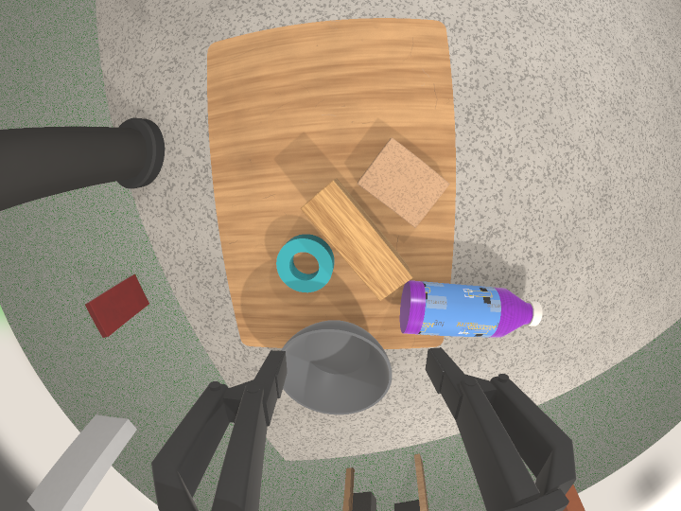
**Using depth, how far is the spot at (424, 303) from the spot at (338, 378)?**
approx. 0.171 metres

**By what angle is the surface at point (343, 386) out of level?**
approx. 62 deg

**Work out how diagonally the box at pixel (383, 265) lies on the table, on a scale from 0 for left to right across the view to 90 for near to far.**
approx. 50 deg

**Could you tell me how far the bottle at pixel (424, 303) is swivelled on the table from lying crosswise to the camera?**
approx. 4 deg

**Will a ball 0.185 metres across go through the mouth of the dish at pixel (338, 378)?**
no

